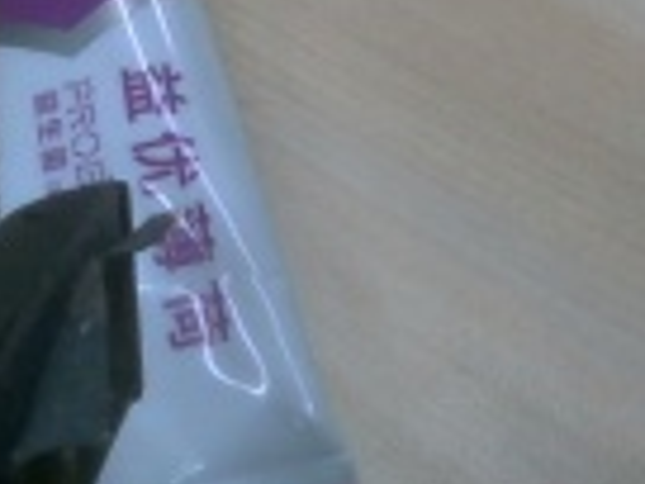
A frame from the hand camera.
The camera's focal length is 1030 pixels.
Please give distance of the point at <116, 177> from the point at <486, 116>. Answer in centimeters. Tell me briefly.
Best guess: 5.9 cm.

I'm wondering how far the point at <339, 462> is from the point at <372, 92>. Answer in centimeters. Tell me briefly.
Around 6.1 cm, point to point.

Please report the distance between the lens and the point at <486, 116>. Answer in centimeters. Tell me briefly.
16.2 cm or so.

For this image, determine the depth of the point at <386, 348>. Answer in centimeters. Tell me briefly.
Estimated at 14.5 cm.

From where this photo was taken, how far away is the point at <339, 462>, in centimeters? Answer in a sentence.
It's roughly 13.2 cm from the lens.

nearer the camera? the point at <599, 424> or the point at <642, 78>
Answer in a sentence.
The point at <599, 424> sits closer.

At what distance from the camera does the point at <116, 177> appear, in centimeters? Answer in a sentence.
Its depth is about 14.1 cm.

What distance is the point at <372, 92> from the camera at, in centimeters? Tell me briefly.
16.5 cm from the camera.

